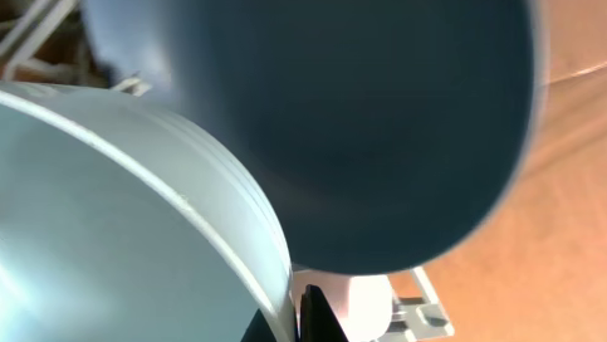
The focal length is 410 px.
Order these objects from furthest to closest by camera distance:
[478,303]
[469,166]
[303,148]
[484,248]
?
1. [478,303]
2. [484,248]
3. [303,148]
4. [469,166]

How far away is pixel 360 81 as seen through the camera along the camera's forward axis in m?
0.197

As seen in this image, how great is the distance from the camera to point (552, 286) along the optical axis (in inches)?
18.75

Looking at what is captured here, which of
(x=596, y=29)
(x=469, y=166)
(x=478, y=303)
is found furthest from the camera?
(x=478, y=303)

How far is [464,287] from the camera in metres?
0.518

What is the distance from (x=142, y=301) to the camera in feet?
0.413

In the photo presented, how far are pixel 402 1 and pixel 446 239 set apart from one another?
0.324 ft

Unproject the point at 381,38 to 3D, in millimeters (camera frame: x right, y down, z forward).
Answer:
(34, -59, 183)

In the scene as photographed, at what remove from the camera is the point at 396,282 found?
437 millimetres

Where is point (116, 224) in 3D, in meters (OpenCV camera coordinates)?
(-0.055, 0.016, 0.118)

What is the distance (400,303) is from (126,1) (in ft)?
1.261

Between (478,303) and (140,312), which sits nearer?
(140,312)

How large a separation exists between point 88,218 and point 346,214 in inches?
4.95

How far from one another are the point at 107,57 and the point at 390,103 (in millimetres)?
144

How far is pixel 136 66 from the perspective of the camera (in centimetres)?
21.2

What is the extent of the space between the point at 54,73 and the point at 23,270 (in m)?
0.149

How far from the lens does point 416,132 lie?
0.607ft

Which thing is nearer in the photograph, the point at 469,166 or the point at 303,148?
the point at 469,166

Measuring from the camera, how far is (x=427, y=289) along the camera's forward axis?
424 millimetres

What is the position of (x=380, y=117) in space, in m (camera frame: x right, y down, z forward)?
(0.036, -0.026, 0.197)

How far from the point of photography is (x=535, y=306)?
498 mm

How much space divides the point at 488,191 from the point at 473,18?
6.3 cm

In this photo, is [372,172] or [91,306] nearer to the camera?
[91,306]
